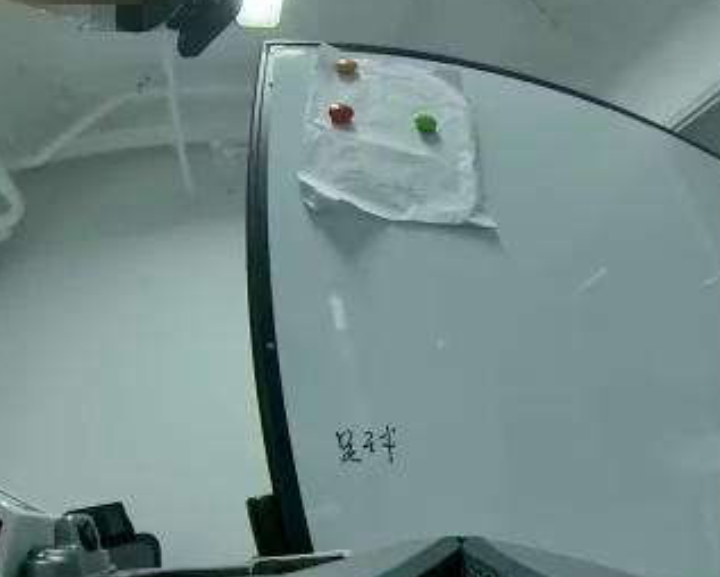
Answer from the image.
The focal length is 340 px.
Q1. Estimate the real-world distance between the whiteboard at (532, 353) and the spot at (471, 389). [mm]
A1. 81 mm

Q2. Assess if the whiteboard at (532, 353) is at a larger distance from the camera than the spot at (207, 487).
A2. no

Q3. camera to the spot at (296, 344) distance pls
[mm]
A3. 292 mm

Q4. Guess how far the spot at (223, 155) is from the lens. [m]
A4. 2.548 m

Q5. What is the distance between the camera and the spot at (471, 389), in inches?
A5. 11.2 in

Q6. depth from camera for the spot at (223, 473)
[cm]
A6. 171.6 cm

